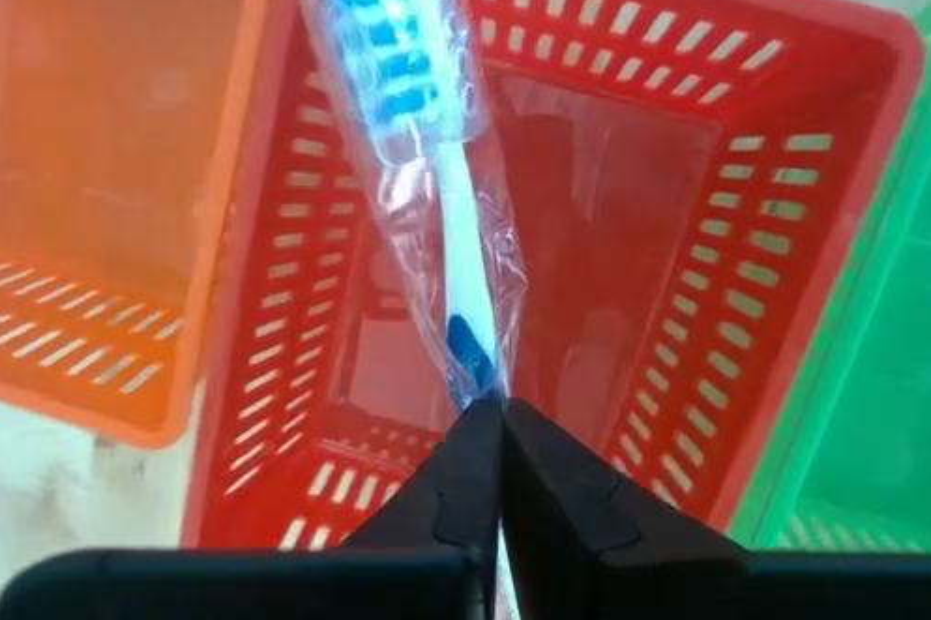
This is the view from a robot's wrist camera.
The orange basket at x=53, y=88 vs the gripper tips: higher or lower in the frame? Higher
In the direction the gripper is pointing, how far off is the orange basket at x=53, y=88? 3.5 inches
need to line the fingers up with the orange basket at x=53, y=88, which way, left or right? Left
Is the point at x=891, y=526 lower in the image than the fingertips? Yes
